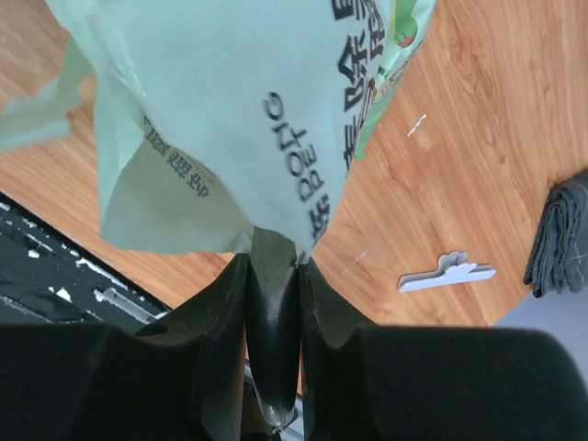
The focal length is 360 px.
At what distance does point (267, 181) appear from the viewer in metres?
0.097

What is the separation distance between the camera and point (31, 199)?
0.261 metres

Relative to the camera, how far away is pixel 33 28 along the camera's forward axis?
0.726 feet

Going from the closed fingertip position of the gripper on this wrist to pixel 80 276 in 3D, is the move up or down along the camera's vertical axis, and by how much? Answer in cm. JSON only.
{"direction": "down", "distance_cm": 2.9}

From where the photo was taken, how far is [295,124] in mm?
96

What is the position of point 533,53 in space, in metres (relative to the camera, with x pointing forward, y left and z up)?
(0.358, -0.245, 0.167)

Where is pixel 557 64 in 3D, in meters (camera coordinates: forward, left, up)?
(0.375, -0.282, 0.163)

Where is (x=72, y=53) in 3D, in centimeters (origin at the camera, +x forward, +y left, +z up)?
(23.2, 14.4, 10.8)

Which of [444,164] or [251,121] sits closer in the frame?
[251,121]

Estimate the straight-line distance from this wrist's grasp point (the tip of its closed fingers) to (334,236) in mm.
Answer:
229

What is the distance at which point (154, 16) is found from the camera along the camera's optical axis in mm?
78

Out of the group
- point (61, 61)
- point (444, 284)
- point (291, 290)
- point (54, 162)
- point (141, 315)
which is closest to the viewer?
point (291, 290)

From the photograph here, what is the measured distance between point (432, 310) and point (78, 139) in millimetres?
451

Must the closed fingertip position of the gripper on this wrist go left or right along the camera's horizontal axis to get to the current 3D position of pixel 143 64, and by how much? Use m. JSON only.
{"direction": "left", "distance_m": 0.027}

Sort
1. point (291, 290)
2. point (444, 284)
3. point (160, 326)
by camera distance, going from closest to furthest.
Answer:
point (160, 326)
point (291, 290)
point (444, 284)

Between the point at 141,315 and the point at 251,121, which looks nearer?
the point at 251,121

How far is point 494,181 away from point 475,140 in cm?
6.9

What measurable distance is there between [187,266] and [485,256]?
1.252 feet

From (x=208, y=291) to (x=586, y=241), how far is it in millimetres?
585

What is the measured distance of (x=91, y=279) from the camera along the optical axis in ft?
0.995

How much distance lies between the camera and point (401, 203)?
38.4 centimetres

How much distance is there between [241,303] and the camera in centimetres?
11.1

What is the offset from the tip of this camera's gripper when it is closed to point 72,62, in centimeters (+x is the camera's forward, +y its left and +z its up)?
(8.6, 13.9, 12.3)

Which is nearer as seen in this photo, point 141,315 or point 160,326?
point 160,326

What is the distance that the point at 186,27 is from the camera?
0.081 metres

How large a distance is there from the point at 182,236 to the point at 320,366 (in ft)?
0.361

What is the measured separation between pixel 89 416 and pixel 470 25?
392 millimetres
